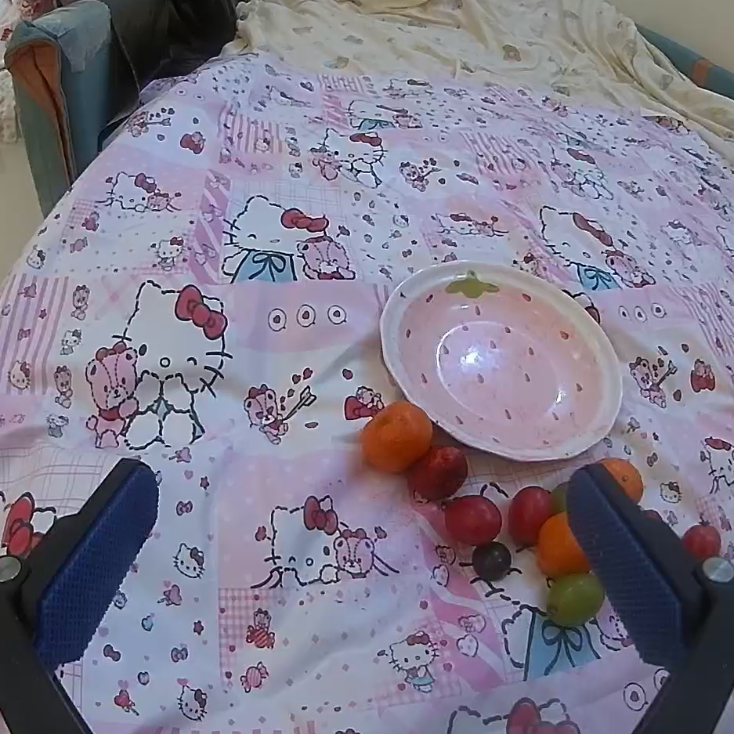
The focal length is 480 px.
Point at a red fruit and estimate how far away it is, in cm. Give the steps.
Position in the image: (437, 473)
Endpoints: (416, 494), (463, 452)
Size in pixels = √((463 − 416)² + (494 − 452)²) = 63 px
Real size ≈ 3.8 cm
Depth = focal length × real size / size in pixels = 480 × 3.8 / 63 = 29.0 cm
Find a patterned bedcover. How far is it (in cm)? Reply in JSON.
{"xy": [298, 664], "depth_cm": 19.8}
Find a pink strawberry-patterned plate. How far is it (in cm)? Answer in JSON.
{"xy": [507, 363], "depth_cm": 37.9}
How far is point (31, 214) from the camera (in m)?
0.677
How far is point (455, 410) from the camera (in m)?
0.338
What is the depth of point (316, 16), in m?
1.120
